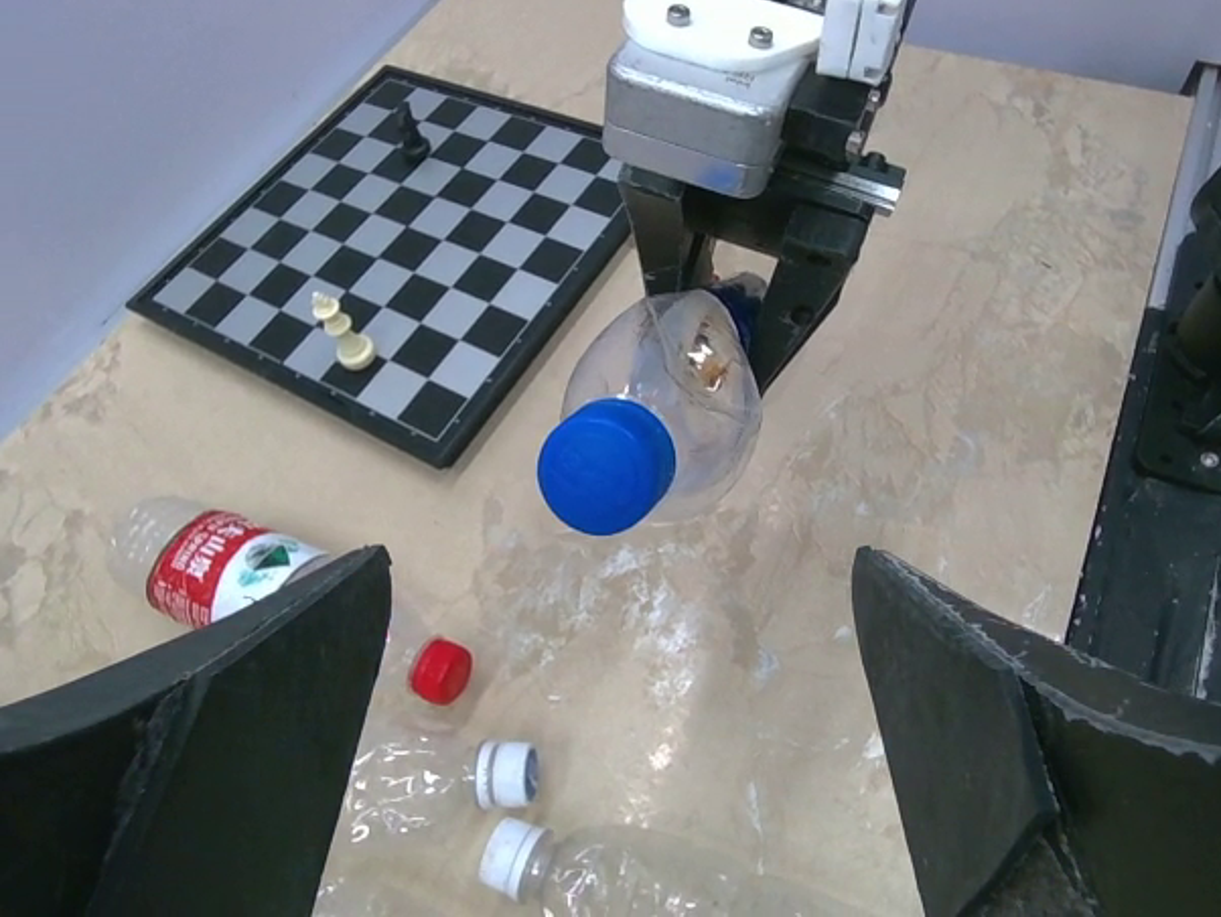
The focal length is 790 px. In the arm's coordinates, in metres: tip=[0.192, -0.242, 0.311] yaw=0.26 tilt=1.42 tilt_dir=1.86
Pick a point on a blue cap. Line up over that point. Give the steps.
Blue cap: pixel (605, 465)
Going straight down, the gripper lands at: (718, 806)
Gap right in the image ~ -0.009 m
Gap up in the image ~ 0.039 m
Image right, in the arm's axes = (cos(yaw), sin(yaw)) = (cos(0.26), sin(0.26)) = (0.966, 0.257)
Image up, in the arm's axes = (-sin(yaw), cos(yaw)) = (-0.257, 0.966)
Move = gap right * image right + gap up * image up = -0.009 * (0.966, 0.257) + 0.039 * (-0.257, 0.966) = (-0.019, 0.035) m
New position = tip + move = (0.192, -0.242) + (-0.019, 0.035) = (0.173, -0.207) m
Distance to move = sqrt((-0.019)**2 + 0.035**2) = 0.040 m
Already lined up (within 0.02 m)? 0.040 >= 0.02, so no
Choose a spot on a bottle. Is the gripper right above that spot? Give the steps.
Bottle: pixel (615, 867)
Going straight down, the gripper lands at: (718, 806)
Gap right in the image ~ -0.044 m
Gap up in the image ~ -0.031 m
Image right, in the arm's axes = (cos(yaw), sin(yaw)) = (cos(0.26), sin(0.26)) = (0.966, 0.257)
Image up, in the arm's axes = (-sin(yaw), cos(yaw)) = (-0.257, 0.966)
Move = gap right * image right + gap up * image up = -0.044 * (0.966, 0.257) + (-0.031) * (-0.257, 0.966) = (-0.035, -0.041) m
New position = tip + move = (0.192, -0.242) + (-0.035, -0.041) = (0.157, -0.283) m
Distance to move = sqrt((-0.035)**2 + (-0.041)**2) = 0.054 m
Lined up (within 0.02 m)? 0.054 >= 0.02, so no
